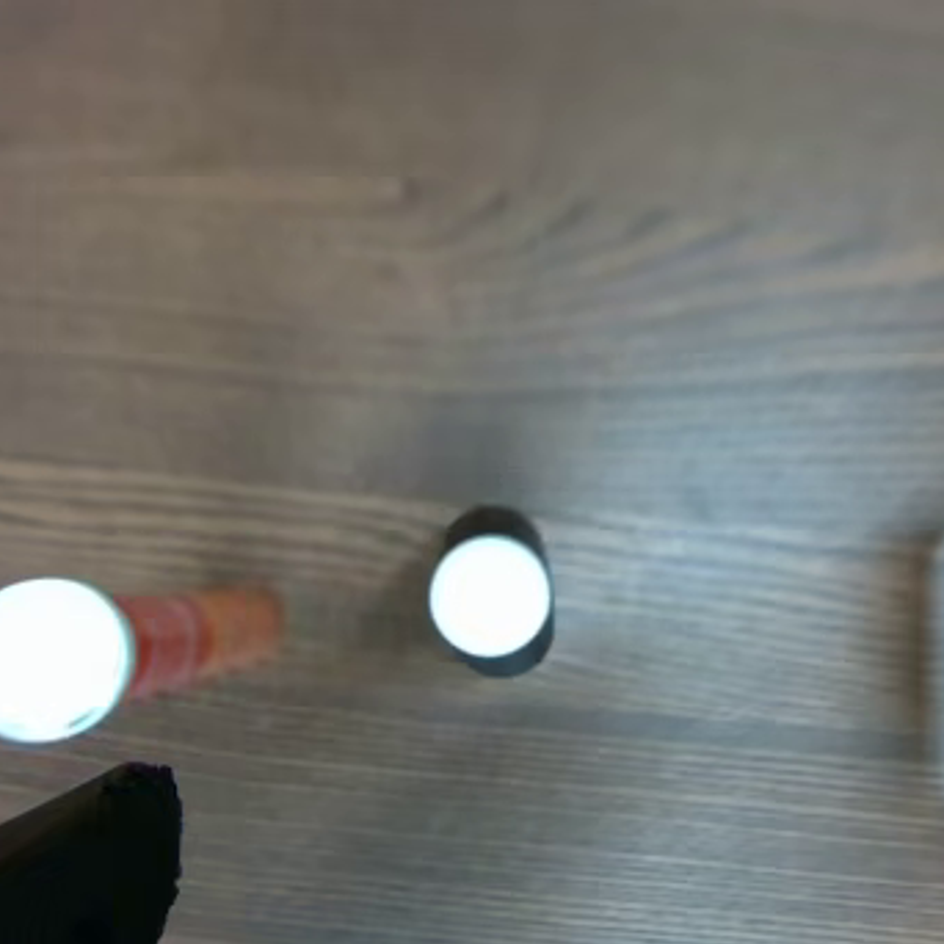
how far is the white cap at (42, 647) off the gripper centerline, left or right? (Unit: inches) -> 4.6 inches to the left.
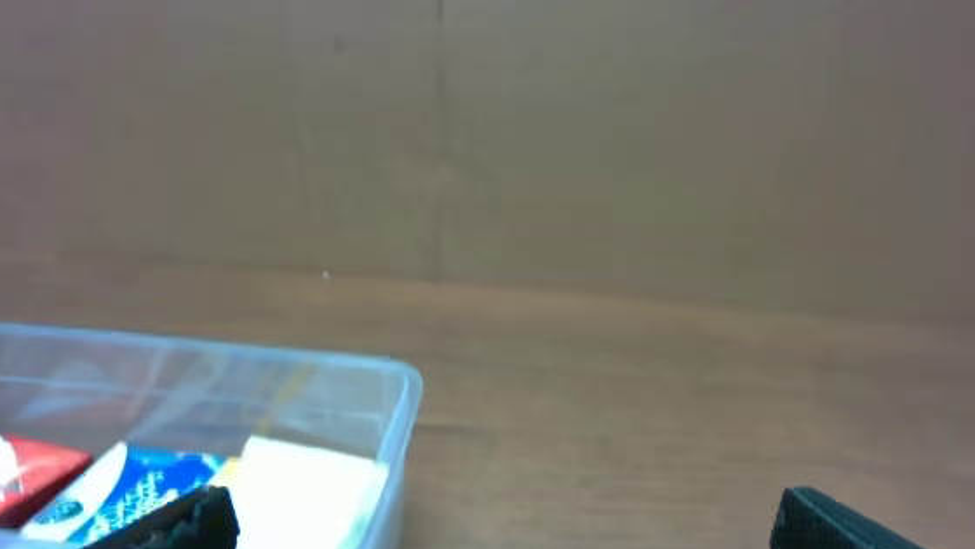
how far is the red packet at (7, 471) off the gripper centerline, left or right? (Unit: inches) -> 10.3 inches to the left.
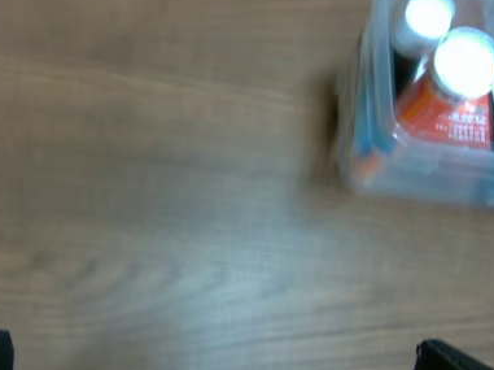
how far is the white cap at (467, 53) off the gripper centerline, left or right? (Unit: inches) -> 5.3 inches to the right.
